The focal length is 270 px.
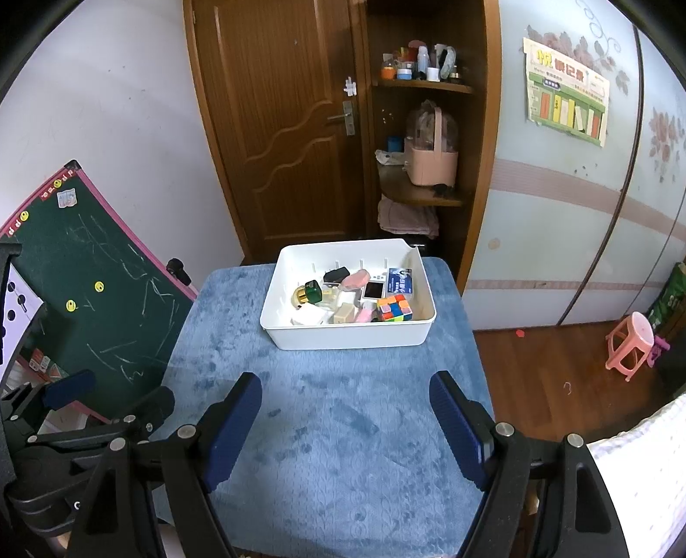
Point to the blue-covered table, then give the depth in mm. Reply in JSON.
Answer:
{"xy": [334, 410], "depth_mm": 402}

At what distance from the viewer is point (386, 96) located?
105.9 centimetres

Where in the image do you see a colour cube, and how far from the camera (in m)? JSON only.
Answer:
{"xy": [395, 307], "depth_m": 0.486}

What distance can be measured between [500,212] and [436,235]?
36.8cm

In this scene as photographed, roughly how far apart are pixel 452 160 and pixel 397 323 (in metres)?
0.716

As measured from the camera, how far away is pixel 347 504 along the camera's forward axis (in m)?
0.283

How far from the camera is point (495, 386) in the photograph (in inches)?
39.73

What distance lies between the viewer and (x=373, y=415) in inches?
15.30

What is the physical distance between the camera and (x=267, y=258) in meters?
1.807

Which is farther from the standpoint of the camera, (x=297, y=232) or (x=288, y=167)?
(x=297, y=232)

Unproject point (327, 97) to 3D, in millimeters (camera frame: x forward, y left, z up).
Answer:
(1097, 79, 894)

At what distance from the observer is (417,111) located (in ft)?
2.894

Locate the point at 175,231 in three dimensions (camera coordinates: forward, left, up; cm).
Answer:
(104.0, 76.1, 23.3)

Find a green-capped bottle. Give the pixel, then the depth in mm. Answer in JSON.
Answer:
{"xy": [308, 292], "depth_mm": 541}

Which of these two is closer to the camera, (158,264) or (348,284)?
(348,284)

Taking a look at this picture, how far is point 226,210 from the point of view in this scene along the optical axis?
1.504m

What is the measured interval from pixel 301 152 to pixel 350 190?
0.344 meters

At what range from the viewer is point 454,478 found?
0.291m

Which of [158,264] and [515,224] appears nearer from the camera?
[158,264]

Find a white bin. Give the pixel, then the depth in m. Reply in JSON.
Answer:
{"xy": [351, 335], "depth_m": 0.452}

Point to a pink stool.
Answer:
[631,345]

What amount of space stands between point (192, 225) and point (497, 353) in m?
1.637
